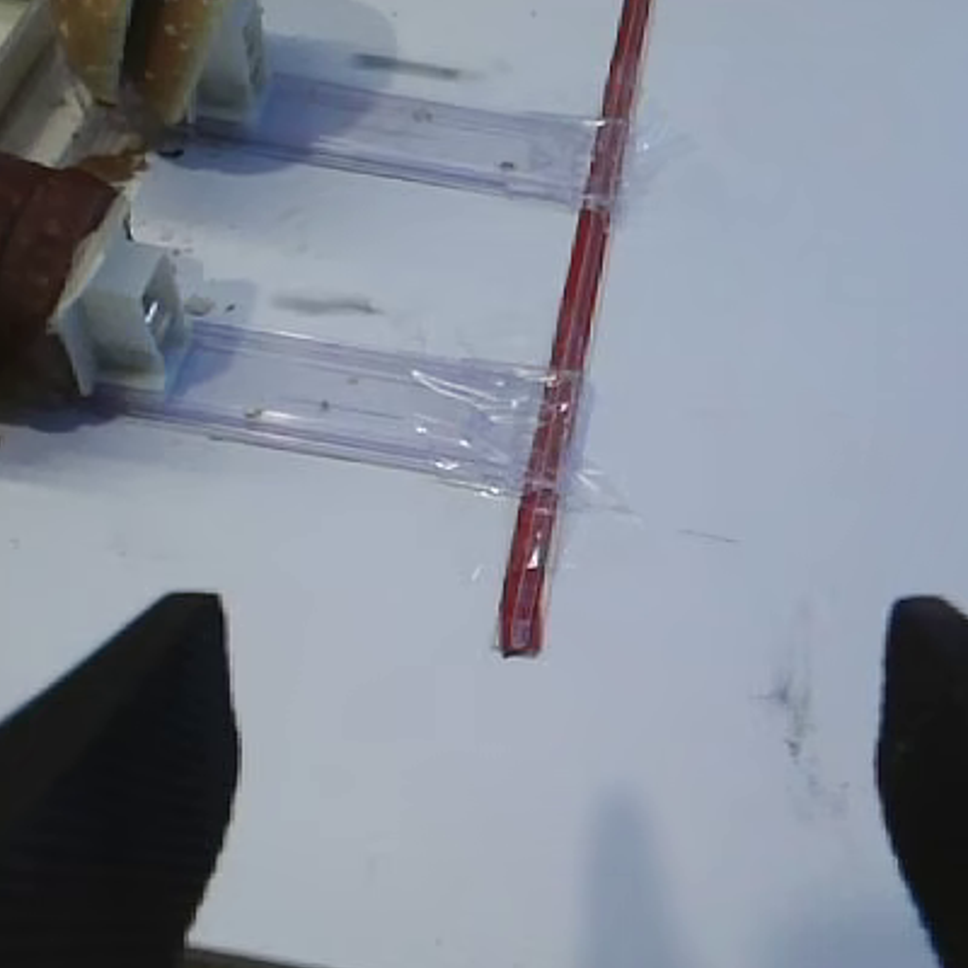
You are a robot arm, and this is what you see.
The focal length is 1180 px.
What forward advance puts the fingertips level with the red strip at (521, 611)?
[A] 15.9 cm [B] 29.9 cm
A
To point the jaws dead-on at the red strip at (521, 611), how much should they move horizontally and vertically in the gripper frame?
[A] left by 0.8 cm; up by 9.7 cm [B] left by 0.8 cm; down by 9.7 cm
B
